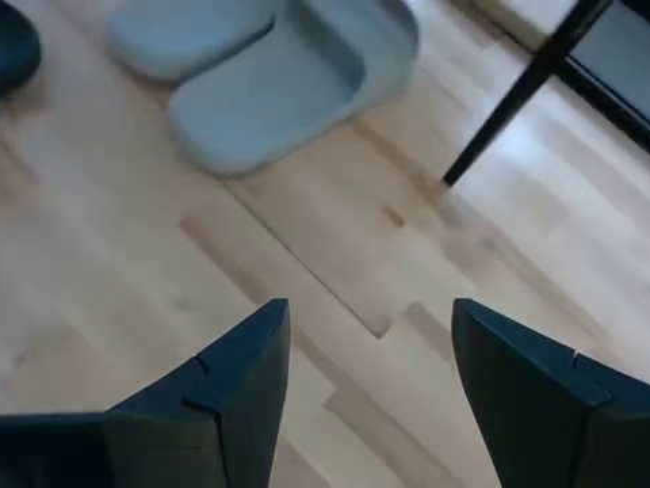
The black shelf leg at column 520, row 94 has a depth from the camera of 27.5 centimeters.
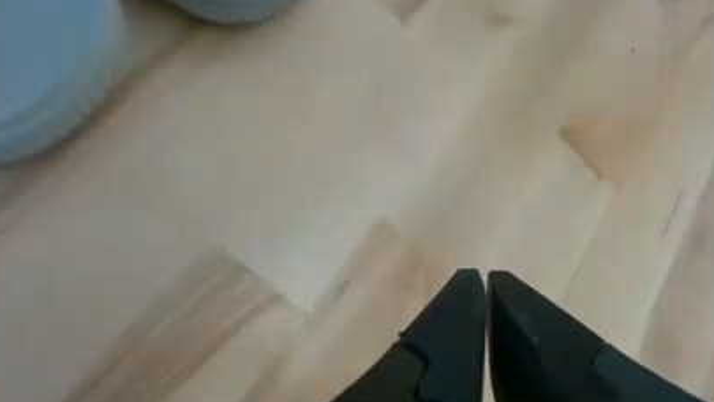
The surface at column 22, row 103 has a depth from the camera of 17.6 centimeters.
